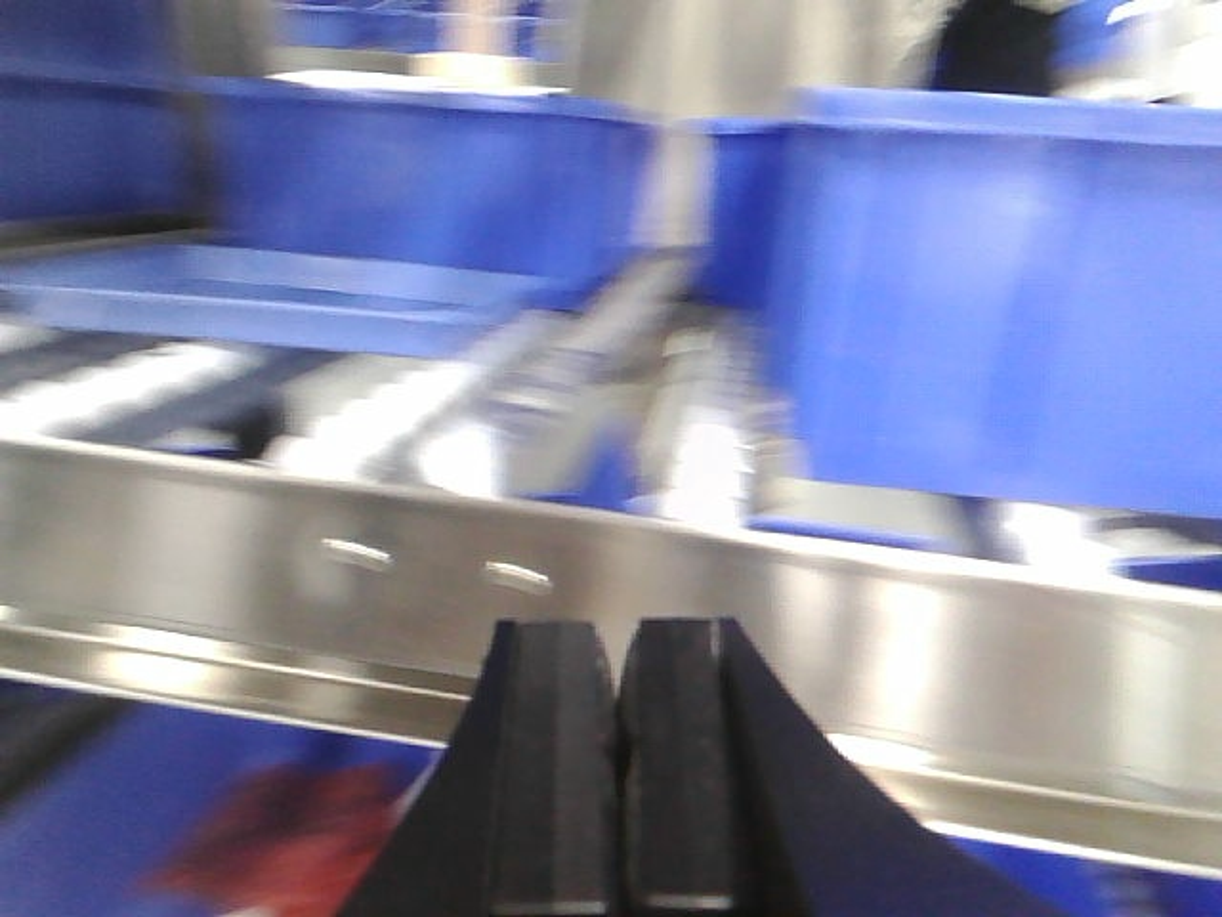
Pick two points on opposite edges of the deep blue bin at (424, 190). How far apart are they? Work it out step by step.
True span ≈ 13.5 cm
Edges: (421, 260), (430, 94)
Span in the image = √((430 − 421)² + (260 − 94)²) = 166 px
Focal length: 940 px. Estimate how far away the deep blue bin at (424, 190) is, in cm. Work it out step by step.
Distance from the camera = focal length × true span / span in the image = 940 × 13.5 / 166 = 76.4 cm
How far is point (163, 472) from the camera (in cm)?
33.8
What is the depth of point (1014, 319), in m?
0.403
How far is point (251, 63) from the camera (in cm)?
98.0
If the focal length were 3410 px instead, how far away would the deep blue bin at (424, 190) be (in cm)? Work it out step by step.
Distance from the camera = focal length × true span / span in the image = 3410 × 13.5 / 166 = 277.3 cm
